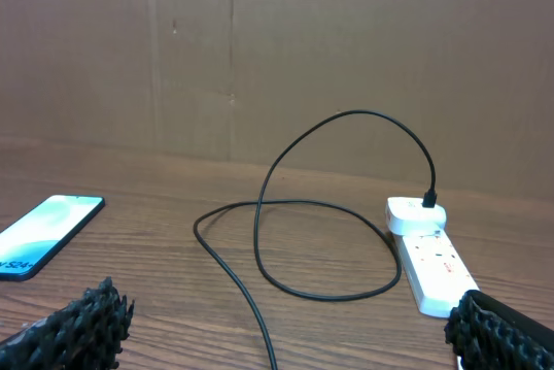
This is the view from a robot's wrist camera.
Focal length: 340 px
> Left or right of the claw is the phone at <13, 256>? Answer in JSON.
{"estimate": "left"}
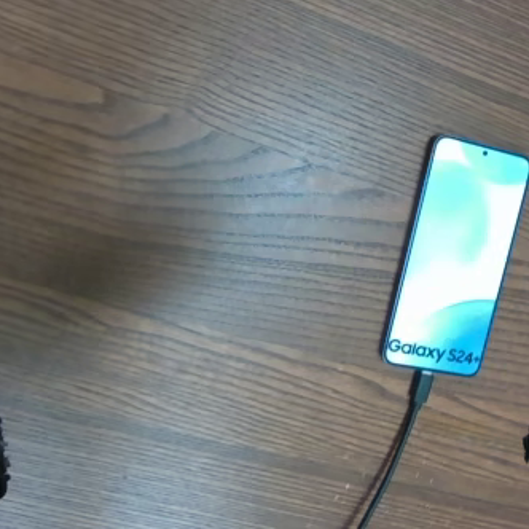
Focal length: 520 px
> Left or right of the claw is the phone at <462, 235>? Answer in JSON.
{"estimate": "right"}
